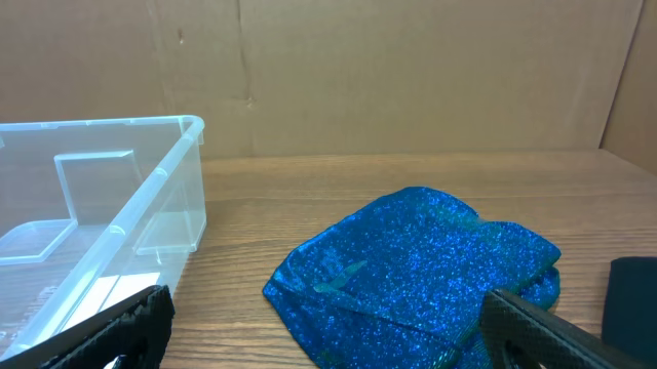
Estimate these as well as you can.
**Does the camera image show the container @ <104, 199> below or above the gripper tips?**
In the camera image, the container @ <104, 199> is above the gripper tips.

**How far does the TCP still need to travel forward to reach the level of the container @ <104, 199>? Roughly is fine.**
30 centimetres forward.

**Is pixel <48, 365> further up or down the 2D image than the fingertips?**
Pixel <48, 365> is further down in the 2D image.

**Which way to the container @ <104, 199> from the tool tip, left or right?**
The container @ <104, 199>? left.

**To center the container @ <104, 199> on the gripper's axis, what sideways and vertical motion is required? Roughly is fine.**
Shift 28 centimetres left and 12 centimetres down.

